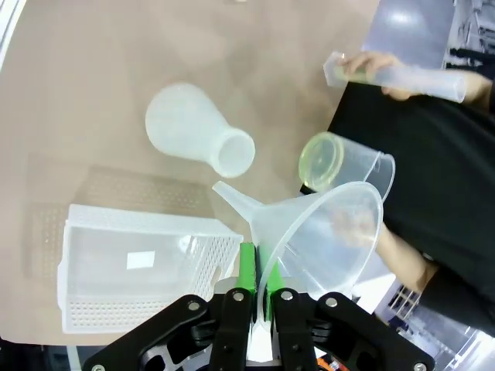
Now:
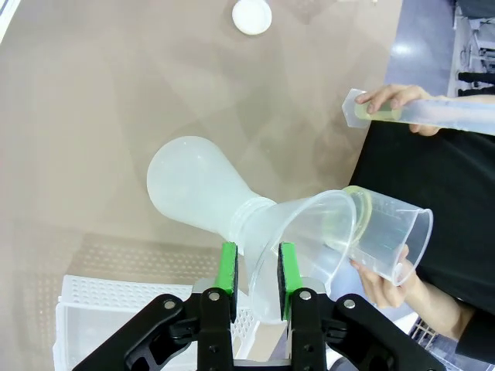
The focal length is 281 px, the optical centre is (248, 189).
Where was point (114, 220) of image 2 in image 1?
[116, 154]
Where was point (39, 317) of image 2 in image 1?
[44, 246]
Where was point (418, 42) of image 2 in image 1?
[414, 13]
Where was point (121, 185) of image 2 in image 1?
[124, 124]
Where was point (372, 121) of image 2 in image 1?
[349, 82]
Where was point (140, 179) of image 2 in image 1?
[140, 119]
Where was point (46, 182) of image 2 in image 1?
[60, 122]
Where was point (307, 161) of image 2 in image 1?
[287, 111]
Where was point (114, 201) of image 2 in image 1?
[117, 138]
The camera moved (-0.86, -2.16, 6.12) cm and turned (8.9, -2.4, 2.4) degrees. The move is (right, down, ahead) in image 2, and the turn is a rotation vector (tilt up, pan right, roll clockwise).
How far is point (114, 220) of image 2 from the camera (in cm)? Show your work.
In image 1: (116, 154)
Lens distortion: too large to triangulate
Estimated depth ≈ 30.7 cm
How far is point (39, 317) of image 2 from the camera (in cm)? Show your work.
In image 1: (44, 246)
Lens distortion: too large to triangulate
Estimated depth ≈ 27.1 cm
